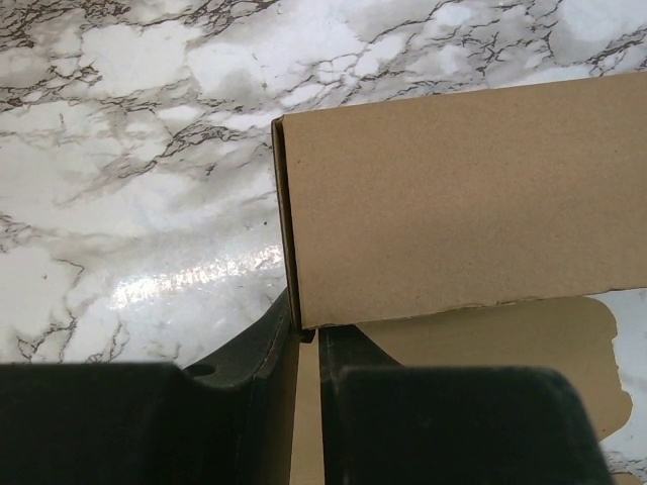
**Question:** How far away does point (353,181) sit from the point where this was shot?
**Answer:** The depth is 4.1 inches.

**Question:** Using depth, how far is point (591,168) from point (622,173)?
**Answer:** It comes to 0.3 inches.

**Question:** Depth of point (143,88) from the viewer?
**Answer:** Its depth is about 8.4 inches.

**Question:** How far does the camera sit from point (67,344)?
**Answer:** I'd estimate 7.9 inches.

**Question:** Pick the farther one: point (273,269) or point (366,279).
**Answer:** Point (273,269) is further away.

**Question:** Distance from camera to point (622,173): does it exceed 3 inches?
**Answer:** yep

**Question:** how far between point (353,181) and point (366,279)
**Answer:** Roughly 1.0 inches in a straight line.

**Question:** What's the 3D distance point (143,88) to point (67,344)?
**Answer:** Estimated: 5.5 inches.

